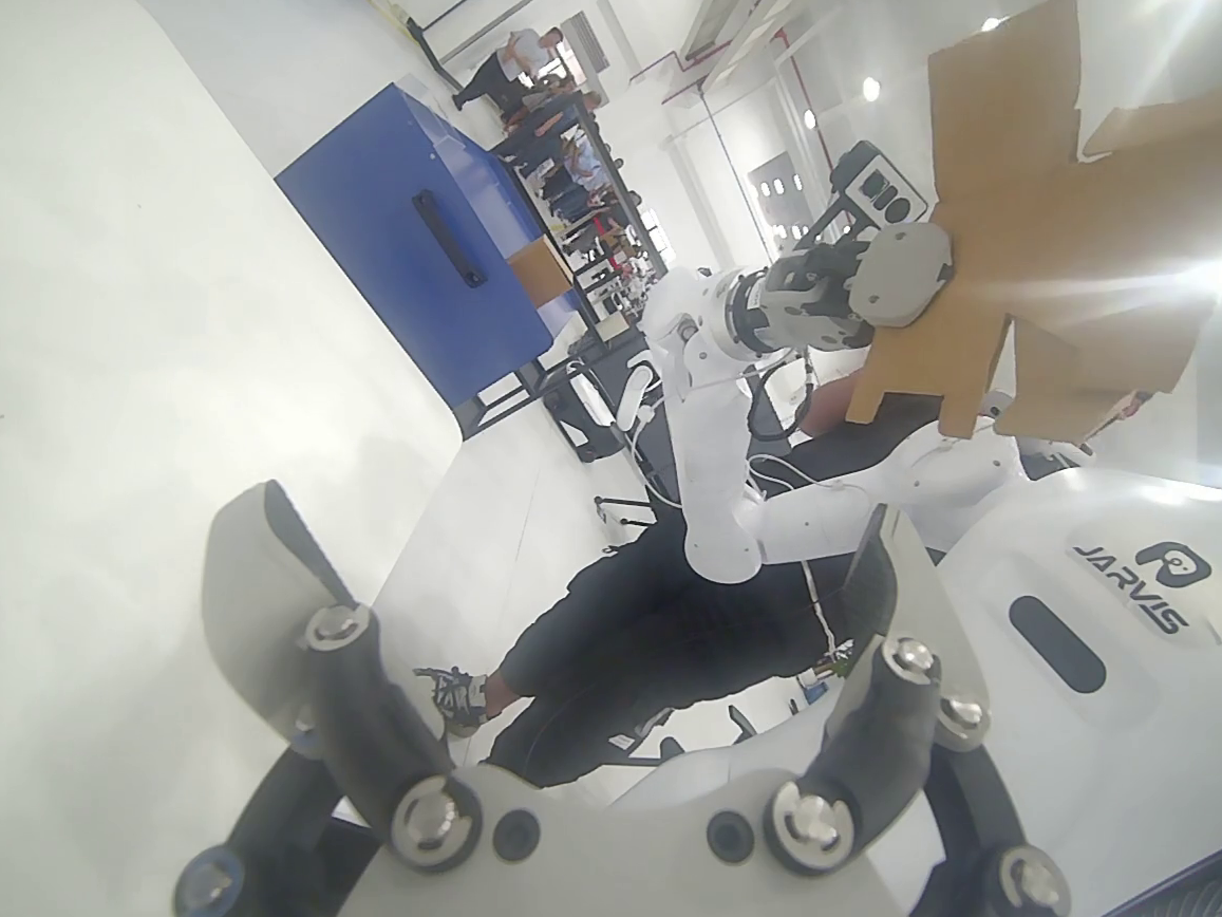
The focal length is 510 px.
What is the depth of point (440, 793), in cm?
6.2
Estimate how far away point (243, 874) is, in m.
0.056
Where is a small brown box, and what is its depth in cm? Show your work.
Location: (538, 263)
Opposite edges: (527, 246), (558, 296)
Apparent size = sqrt((558 - 527)^2 + (296 - 246)^2) = 59 px
True size: about 9.0 cm
Depth = focal length * true size / apparent size = 510 * 9.0 / 59 = 77.8 cm
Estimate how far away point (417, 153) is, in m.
0.675
